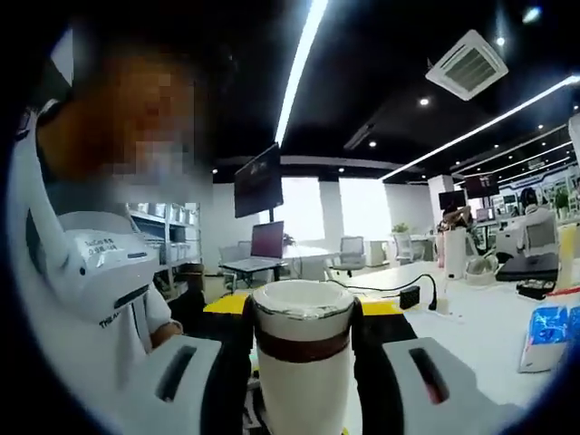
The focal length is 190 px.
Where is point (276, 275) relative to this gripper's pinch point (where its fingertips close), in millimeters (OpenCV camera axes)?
(-167, 373, 1074)

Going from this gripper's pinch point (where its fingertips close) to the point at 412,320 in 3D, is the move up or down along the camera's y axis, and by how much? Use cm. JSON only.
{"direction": "down", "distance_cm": 23.6}

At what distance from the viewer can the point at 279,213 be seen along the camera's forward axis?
484.3 cm

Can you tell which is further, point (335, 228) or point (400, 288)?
point (335, 228)

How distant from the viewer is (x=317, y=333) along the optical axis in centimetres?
7.5

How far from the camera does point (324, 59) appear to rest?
175.7 centimetres

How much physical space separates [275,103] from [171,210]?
2177 mm

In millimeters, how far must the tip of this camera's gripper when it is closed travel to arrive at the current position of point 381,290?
696

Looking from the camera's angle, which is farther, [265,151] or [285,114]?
[285,114]

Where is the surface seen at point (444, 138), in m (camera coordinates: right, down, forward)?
(3.263, -1.649, 3.189)

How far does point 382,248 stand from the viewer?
4.403 metres

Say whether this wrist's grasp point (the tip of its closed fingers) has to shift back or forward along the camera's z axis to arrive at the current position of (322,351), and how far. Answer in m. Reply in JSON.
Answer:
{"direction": "back", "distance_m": 0.053}

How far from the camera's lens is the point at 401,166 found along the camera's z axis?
15.064ft

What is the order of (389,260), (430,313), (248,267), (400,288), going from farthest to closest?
(389,260) > (248,267) > (400,288) > (430,313)

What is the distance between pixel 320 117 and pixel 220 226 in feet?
10.993

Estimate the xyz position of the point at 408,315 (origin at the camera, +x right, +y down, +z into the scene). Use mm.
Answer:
(302, 295, 415)

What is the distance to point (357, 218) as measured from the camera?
17.015 ft

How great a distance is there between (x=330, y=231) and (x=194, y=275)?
3474 mm

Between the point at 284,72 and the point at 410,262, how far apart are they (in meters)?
3.668

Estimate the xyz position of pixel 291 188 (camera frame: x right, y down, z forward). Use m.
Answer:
(-0.244, -0.606, 5.051)

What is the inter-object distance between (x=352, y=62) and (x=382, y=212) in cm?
438.1

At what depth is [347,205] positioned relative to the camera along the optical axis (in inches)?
205.91

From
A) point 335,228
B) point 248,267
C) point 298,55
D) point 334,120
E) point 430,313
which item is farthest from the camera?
point 335,228

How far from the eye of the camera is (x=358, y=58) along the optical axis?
168.6 cm

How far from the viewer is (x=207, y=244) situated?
4.254m

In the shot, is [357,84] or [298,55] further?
[357,84]

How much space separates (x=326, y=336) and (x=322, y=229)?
4917 millimetres
